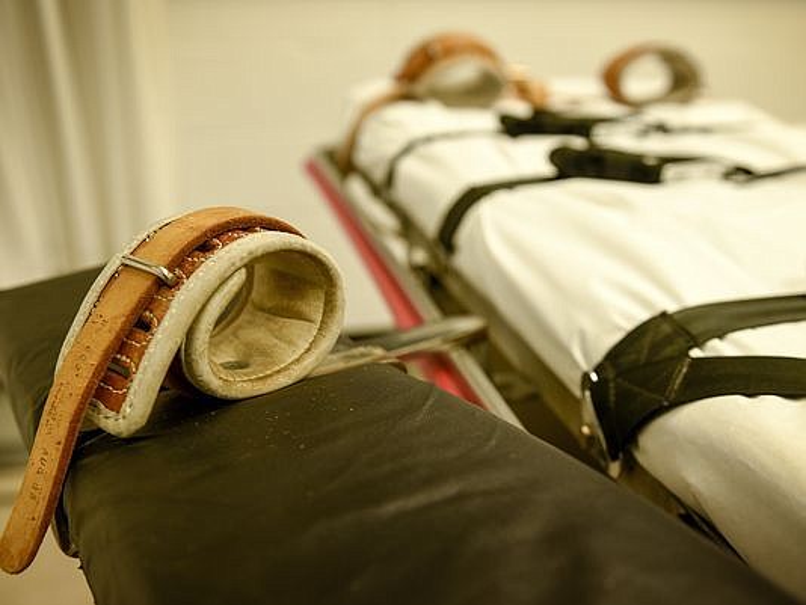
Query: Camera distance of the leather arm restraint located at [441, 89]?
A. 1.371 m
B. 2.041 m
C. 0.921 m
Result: A
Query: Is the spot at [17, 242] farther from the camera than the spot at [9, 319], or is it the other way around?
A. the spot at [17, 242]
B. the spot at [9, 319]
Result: A
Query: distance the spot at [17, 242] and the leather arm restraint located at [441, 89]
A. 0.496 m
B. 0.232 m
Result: A
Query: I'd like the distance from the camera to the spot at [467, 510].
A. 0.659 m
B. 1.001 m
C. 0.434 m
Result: A
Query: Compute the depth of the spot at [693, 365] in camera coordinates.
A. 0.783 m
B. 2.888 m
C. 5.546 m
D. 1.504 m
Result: A
